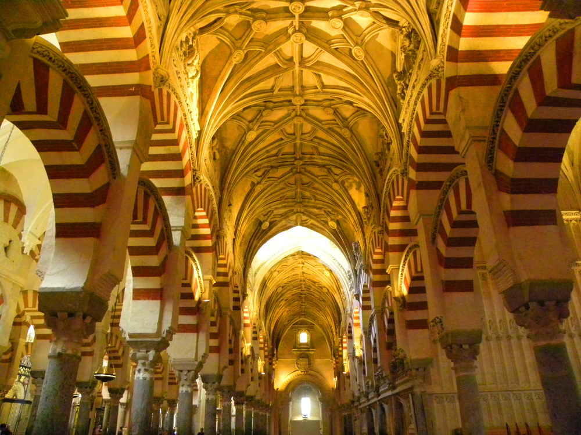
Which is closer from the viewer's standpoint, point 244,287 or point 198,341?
point 198,341

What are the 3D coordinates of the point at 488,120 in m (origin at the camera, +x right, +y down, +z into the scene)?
(2.45, -1.20, 5.61)

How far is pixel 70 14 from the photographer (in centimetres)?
591

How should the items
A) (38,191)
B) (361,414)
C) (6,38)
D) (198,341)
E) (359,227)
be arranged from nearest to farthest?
(6,38), (198,341), (38,191), (359,227), (361,414)

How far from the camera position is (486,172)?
5.24 m

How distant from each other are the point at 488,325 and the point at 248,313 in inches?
437

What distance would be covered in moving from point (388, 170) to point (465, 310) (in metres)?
4.80

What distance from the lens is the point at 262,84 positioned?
1111 cm

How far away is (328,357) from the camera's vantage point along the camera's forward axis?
34000 mm

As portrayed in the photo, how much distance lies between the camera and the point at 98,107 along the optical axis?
498 cm

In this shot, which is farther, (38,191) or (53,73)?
(38,191)

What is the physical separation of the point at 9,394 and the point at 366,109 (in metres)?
17.1

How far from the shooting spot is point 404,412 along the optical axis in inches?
438

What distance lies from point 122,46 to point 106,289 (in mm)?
3351

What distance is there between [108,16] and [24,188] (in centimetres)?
631

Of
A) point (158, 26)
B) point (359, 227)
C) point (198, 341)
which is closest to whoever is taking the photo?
point (158, 26)

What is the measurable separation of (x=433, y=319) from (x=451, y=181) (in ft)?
6.67

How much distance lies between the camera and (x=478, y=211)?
5281 millimetres

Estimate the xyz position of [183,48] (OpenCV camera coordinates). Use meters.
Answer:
(-1.90, -3.01, 8.07)

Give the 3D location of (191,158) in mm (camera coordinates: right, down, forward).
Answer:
(-1895, -1128, 8680)

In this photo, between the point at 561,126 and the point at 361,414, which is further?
the point at 361,414

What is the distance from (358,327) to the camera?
59.7 feet

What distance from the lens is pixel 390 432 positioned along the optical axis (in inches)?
485
